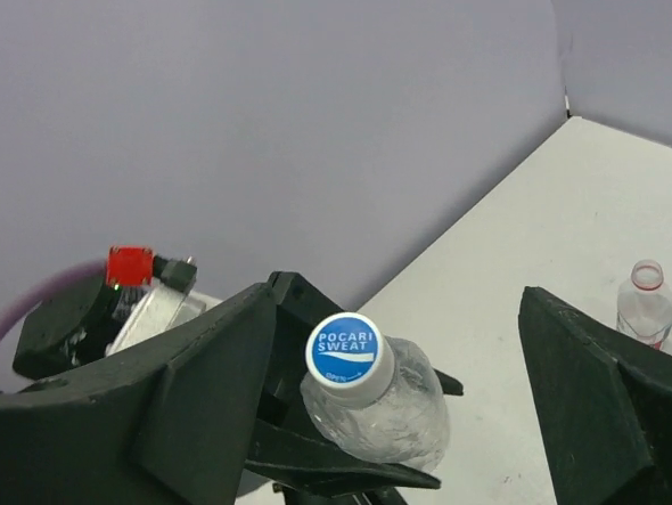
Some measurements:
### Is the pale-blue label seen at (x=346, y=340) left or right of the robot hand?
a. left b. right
a

